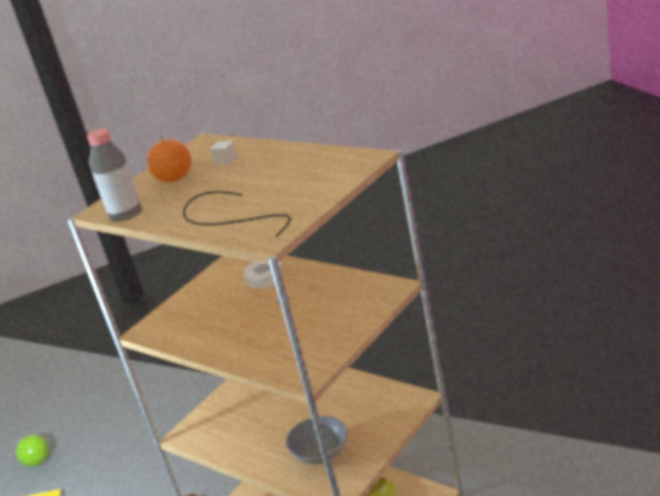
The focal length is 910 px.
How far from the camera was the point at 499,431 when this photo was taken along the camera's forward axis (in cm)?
182.3

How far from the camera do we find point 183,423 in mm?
1647

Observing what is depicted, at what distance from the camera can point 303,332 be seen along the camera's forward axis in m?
1.410

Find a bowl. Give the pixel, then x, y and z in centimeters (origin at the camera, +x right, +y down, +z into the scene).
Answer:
[307, 443], at (-3.7, 32.8, 152.5)

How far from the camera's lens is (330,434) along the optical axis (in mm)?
1526

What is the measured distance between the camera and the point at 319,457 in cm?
144.5

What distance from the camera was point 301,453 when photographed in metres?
1.506

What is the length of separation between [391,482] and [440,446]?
0.165 m

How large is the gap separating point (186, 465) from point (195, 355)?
1.935 ft

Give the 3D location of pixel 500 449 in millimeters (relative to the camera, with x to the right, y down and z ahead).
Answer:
(330, 390, 1780)

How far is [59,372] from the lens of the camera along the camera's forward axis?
91.55 inches

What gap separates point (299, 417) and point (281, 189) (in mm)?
471

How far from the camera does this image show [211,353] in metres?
1.409

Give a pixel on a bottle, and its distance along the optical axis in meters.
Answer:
[113, 178], 1.309 meters

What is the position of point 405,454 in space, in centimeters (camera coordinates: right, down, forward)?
(15.0, 41.1, 181.7)
